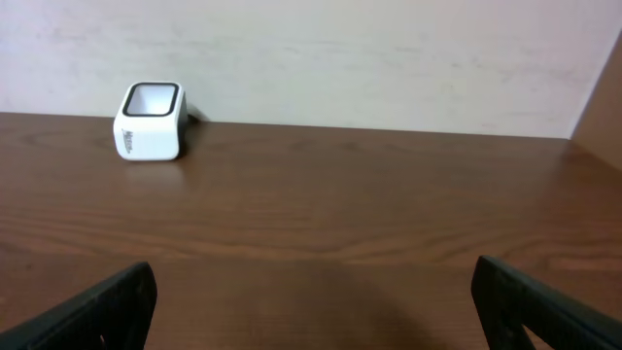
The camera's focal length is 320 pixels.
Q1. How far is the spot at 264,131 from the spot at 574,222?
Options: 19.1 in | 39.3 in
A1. 19.1 in

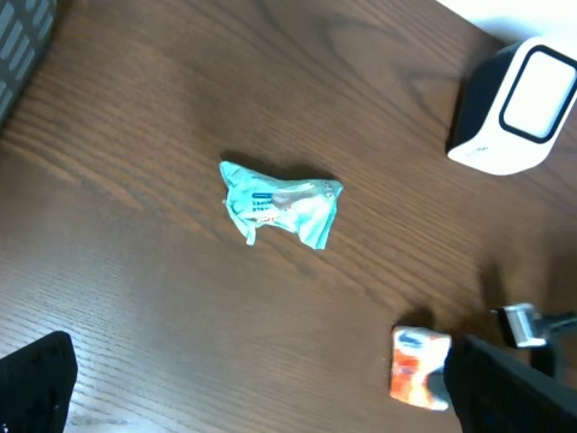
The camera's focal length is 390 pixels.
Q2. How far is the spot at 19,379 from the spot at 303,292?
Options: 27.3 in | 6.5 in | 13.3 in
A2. 13.3 in

